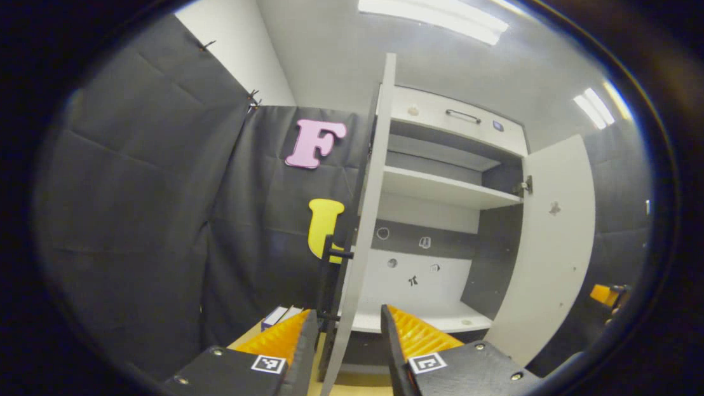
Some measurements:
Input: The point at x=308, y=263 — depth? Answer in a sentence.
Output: The point at x=308, y=263 sits 392 mm from the camera.
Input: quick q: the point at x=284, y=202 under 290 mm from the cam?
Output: no
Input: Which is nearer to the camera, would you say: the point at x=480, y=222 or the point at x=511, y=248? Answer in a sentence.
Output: The point at x=480, y=222 and the point at x=511, y=248 differ in depth, and the closer of them is the point at x=511, y=248.
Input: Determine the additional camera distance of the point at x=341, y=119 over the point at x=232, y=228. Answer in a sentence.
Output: From the camera, the point at x=341, y=119 is more distant than the point at x=232, y=228 by 123 mm.
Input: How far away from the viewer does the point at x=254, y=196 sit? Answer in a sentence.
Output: In camera coordinates, the point at x=254, y=196 has a depth of 412 mm.
